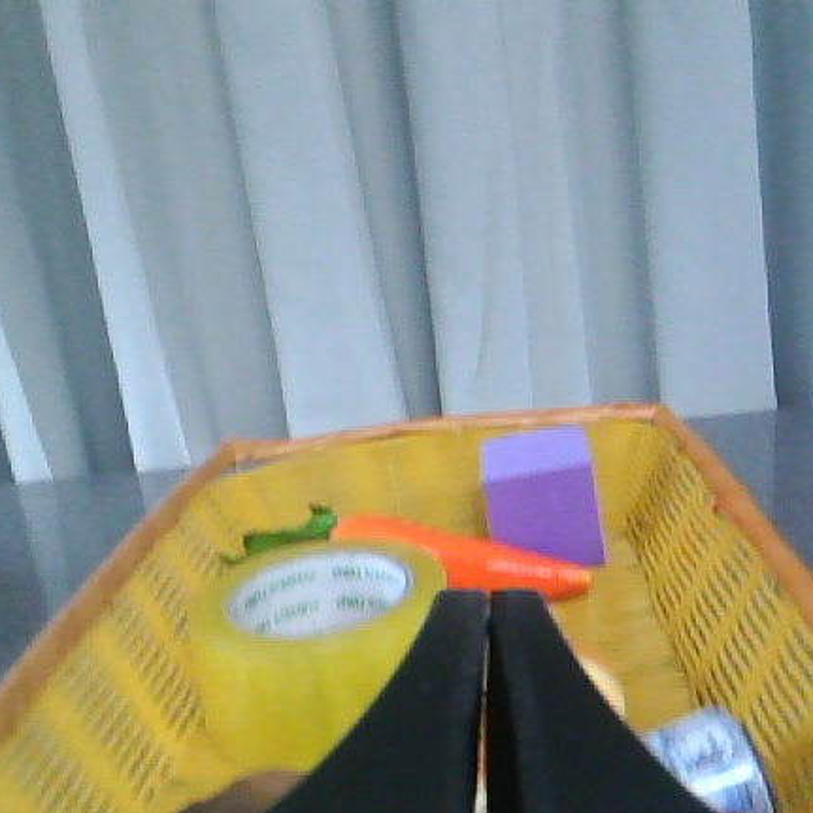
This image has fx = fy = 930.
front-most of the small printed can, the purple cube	the small printed can
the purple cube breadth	5.7 cm
